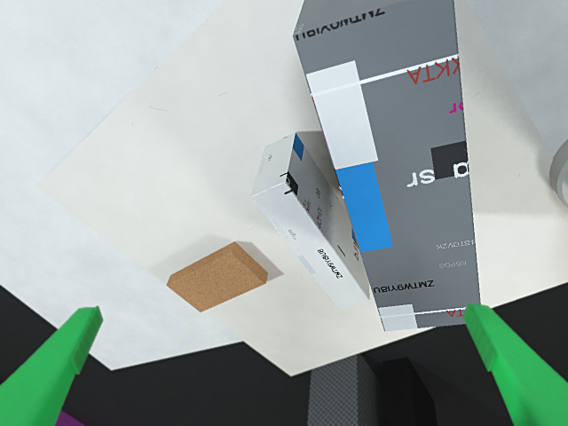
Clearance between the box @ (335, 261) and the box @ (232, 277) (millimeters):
89
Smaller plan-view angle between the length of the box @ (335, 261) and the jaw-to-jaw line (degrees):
59
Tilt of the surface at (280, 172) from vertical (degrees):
0
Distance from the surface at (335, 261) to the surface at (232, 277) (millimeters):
160
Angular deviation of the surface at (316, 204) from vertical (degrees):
0
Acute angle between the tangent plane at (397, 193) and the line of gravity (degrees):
90
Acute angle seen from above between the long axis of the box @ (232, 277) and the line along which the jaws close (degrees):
38
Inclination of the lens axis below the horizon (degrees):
50
